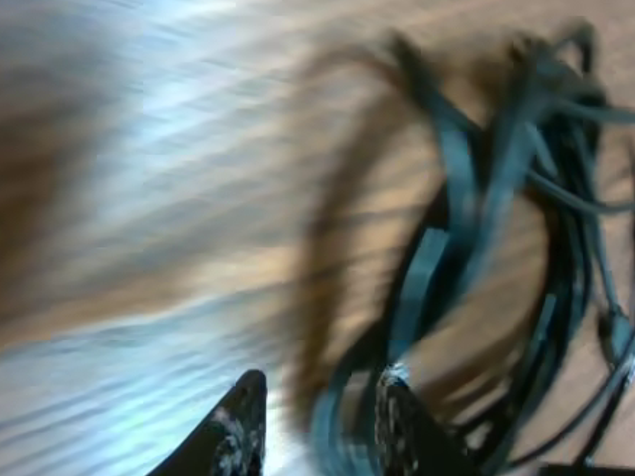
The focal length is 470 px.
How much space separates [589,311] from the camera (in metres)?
0.21

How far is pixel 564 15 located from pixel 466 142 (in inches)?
2.29

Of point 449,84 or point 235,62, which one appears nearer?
point 235,62

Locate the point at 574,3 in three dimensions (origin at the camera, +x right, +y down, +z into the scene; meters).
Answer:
(0.087, -0.079, 0.153)

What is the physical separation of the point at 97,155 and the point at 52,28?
0.079ft

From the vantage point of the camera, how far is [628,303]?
0.23 m

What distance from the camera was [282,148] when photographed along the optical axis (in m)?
0.11

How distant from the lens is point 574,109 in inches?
6.28

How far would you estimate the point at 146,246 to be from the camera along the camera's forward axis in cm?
10.5

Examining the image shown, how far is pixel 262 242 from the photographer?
118 mm

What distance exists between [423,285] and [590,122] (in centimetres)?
9.1

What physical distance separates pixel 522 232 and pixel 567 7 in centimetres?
7.7

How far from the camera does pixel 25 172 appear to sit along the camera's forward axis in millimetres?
90

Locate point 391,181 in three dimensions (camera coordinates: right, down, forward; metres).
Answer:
(0.021, -0.016, 0.134)

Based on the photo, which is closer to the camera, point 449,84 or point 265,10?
point 265,10

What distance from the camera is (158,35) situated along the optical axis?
9.5 centimetres

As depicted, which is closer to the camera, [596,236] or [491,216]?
[491,216]

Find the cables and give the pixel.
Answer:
(546, 187)
